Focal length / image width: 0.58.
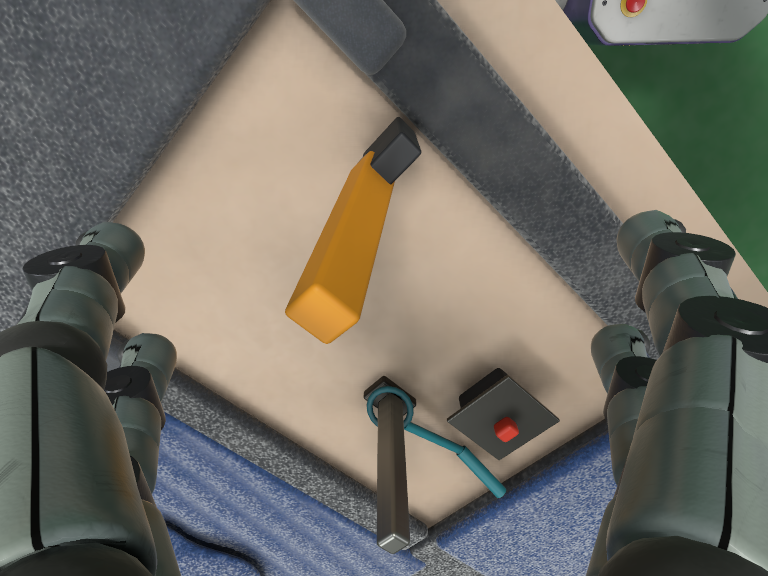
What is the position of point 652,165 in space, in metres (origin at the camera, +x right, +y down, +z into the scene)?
(0.264, -0.120, 0.446)

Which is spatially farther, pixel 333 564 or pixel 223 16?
pixel 333 564

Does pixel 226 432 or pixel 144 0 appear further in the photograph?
pixel 226 432

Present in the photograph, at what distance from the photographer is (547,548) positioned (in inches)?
26.66

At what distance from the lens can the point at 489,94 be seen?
39.1 centimetres

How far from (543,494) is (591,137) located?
46.4cm

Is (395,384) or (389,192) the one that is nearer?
(389,192)

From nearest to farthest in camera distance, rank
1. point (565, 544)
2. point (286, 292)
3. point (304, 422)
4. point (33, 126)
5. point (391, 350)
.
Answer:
point (33, 126) → point (286, 292) → point (391, 350) → point (304, 422) → point (565, 544)

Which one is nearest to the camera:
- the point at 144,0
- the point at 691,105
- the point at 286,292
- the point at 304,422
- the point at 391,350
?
the point at 144,0

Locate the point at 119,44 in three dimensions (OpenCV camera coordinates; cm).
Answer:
(-21.2, -19.5, 36.4)

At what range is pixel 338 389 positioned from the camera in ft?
1.91

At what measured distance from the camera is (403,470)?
1.560 feet

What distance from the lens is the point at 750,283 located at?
20.08 inches

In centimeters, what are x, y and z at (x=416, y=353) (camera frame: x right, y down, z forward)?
(4.0, 8.0, 55.5)

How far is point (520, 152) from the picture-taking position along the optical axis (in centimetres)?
41.5

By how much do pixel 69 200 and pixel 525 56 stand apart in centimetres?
43.8

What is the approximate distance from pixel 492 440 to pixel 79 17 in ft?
1.92

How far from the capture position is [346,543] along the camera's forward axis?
0.69 metres

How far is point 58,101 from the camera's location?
15.12 inches

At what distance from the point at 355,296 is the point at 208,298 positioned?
1.077 feet

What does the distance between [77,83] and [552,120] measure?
0.42m

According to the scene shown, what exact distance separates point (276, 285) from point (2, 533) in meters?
0.47

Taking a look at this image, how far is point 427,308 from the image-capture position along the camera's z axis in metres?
0.52
